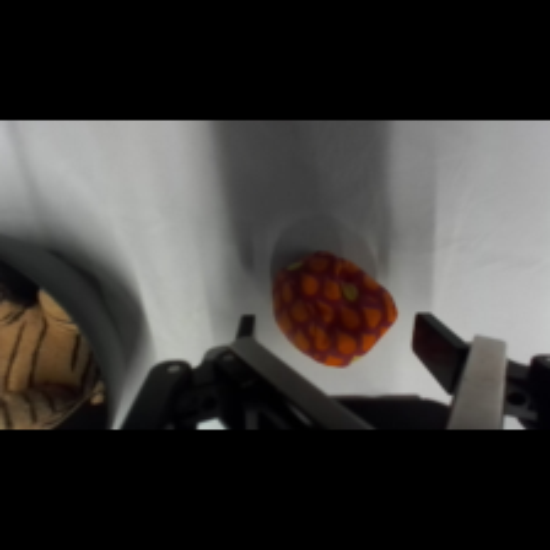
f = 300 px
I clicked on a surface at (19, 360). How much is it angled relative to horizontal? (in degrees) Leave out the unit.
39

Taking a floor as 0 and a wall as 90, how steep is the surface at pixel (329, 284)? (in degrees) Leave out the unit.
21

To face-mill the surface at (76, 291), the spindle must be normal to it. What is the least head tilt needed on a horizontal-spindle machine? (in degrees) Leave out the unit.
15

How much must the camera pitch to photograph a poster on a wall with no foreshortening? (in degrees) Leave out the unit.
76

